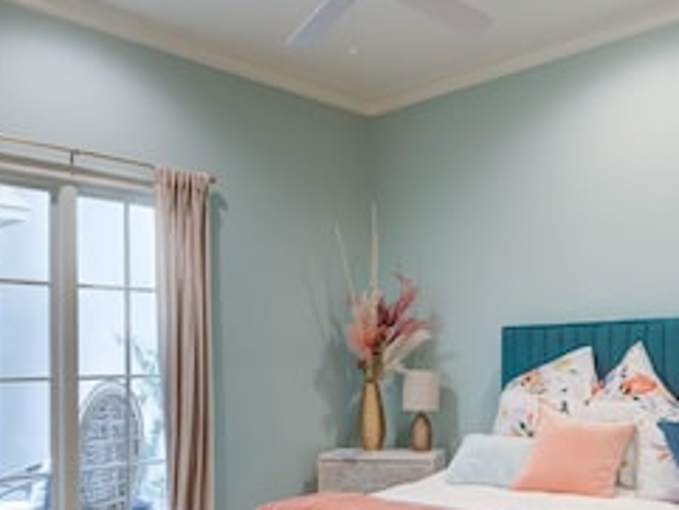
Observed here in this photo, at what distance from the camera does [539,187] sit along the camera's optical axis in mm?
4636

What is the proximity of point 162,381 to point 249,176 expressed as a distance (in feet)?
4.42

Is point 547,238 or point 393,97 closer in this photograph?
point 547,238

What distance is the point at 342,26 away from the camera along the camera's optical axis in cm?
440

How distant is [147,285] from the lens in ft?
14.0

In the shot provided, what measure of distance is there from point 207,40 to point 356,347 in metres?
1.95

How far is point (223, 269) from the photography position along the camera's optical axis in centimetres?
457

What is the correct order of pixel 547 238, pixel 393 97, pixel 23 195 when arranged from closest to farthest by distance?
pixel 23 195
pixel 547 238
pixel 393 97

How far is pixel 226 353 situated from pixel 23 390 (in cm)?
114

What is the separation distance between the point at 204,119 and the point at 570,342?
237 cm

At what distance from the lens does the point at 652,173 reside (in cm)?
417

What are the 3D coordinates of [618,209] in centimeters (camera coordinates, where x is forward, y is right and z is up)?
(428, 149, 22)

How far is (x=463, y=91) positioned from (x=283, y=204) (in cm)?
133

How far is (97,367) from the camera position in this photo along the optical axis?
4.02 m

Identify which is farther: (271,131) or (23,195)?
(271,131)

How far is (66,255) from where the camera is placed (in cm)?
393

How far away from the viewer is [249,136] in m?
4.83

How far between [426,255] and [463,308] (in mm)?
456

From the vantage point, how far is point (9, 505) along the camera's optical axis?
3635 millimetres

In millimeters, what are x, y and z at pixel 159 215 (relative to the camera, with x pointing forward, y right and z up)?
(4196, -920, 184)

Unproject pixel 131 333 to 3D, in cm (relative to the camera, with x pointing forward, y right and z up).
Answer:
(419, -108, -43)

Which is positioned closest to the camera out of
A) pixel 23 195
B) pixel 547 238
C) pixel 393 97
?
pixel 23 195

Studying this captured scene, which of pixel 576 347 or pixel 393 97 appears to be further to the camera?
pixel 393 97
